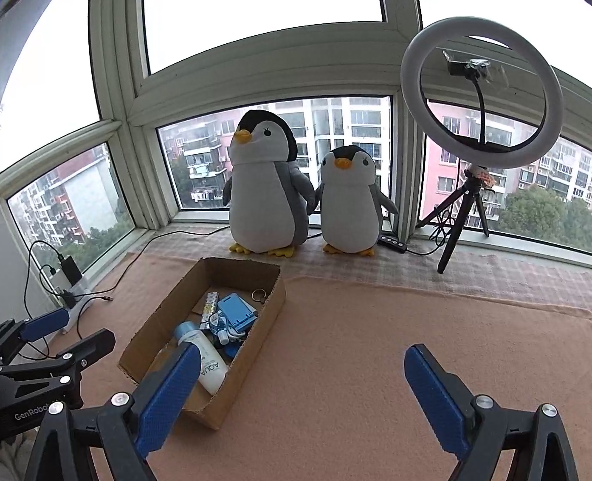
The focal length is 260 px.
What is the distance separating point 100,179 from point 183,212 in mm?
303

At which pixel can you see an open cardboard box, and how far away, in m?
(253, 345), 0.330 m

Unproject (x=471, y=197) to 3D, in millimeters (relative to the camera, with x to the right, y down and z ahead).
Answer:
(321, -88, 403)

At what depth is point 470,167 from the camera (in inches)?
15.00

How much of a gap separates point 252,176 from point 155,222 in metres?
0.455

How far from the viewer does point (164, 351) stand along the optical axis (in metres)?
0.361

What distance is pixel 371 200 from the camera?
0.472 m

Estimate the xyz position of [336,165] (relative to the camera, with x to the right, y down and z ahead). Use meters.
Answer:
(0.072, -0.136, 0.456)

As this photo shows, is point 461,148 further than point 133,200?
No

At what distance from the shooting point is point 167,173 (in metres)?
0.737

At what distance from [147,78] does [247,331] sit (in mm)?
671

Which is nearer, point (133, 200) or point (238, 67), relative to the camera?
point (238, 67)

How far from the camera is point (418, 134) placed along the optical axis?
438 millimetres

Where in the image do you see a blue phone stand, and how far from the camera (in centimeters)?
(235, 310), 38.5 centimeters

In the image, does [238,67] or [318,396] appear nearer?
[318,396]

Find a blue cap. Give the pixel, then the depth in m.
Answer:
[185,329], 0.363 m

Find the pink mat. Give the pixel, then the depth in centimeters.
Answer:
[385, 357], 31.9 centimeters

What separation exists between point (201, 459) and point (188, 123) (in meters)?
0.742

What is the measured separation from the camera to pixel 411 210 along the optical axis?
20.48 inches

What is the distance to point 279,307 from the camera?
1.364ft

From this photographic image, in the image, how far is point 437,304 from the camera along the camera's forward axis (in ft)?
1.263
